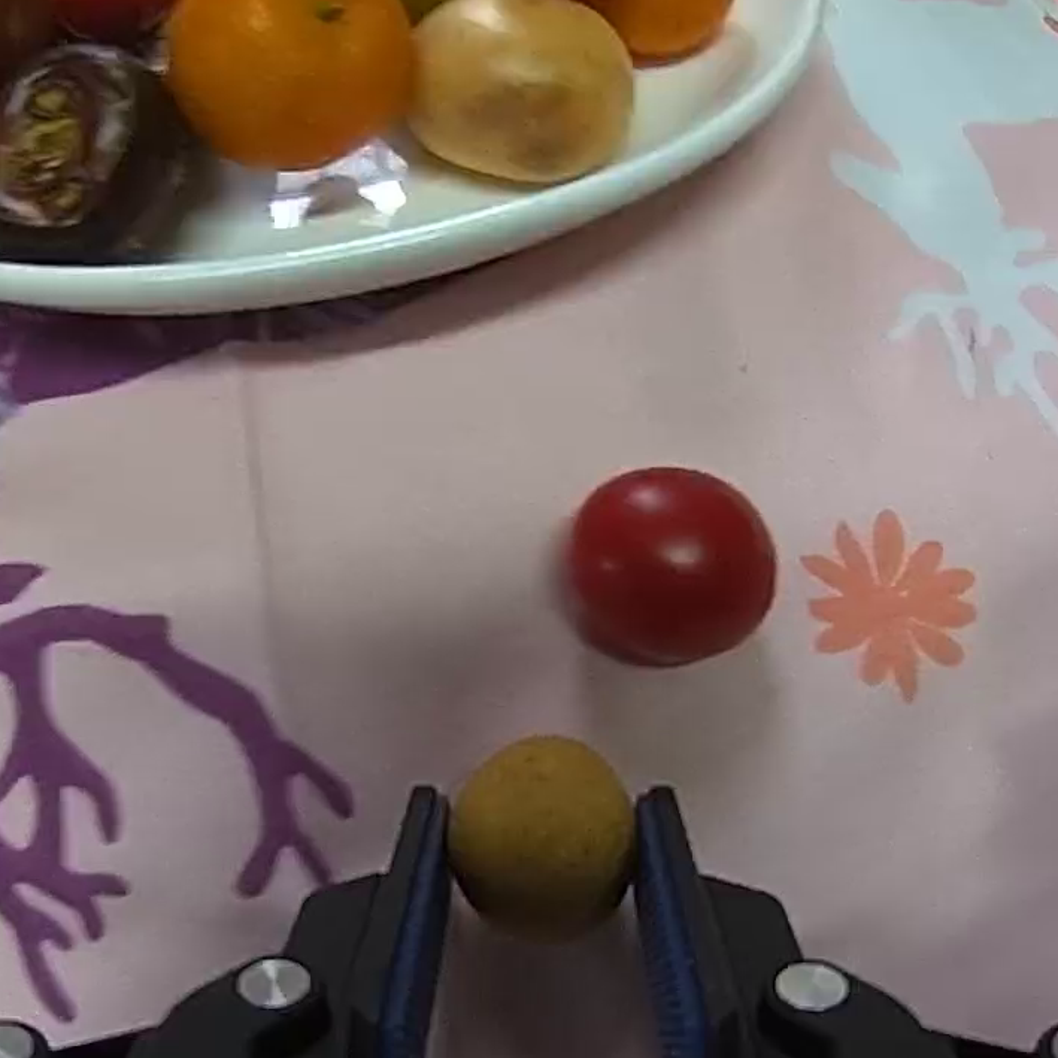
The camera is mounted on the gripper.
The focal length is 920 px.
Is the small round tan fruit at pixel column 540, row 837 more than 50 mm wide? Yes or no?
no
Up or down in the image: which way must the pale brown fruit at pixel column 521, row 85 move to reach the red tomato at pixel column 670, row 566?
down
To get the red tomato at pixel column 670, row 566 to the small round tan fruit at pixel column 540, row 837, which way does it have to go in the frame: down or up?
down
